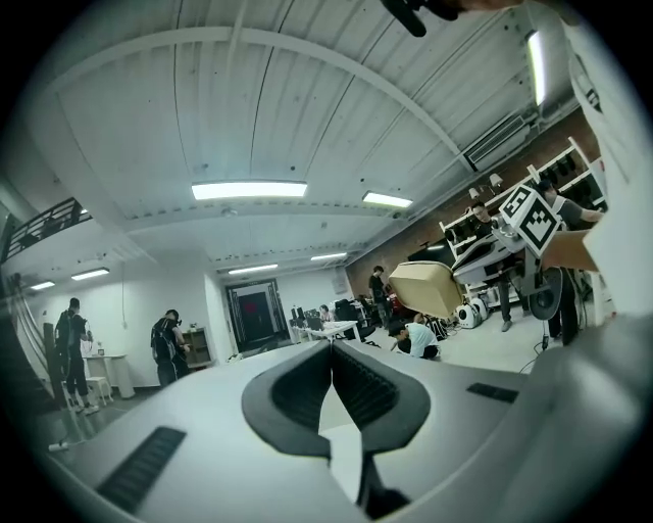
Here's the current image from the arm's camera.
<question>I'd like to know which is nearer the camera: the container at x=428, y=288 or the surface at x=194, y=234.</question>
<answer>the container at x=428, y=288</answer>
<question>From where this photo was taken, how far away is the surface at x=273, y=176?</question>
<answer>Approximately 1.82 m.</answer>
<question>Camera distance of the surface at x=333, y=221?</question>
<answer>Somewhere near 3.46 m.</answer>
<question>what is distance of the surface at x=421, y=177 to the camera</question>
<answer>Roughly 2.61 m from the viewpoint.</answer>
<question>Can you estimate how far the container at x=428, y=288 is from the surface at x=448, y=297?</question>
<answer>Just about 0.04 m.</answer>
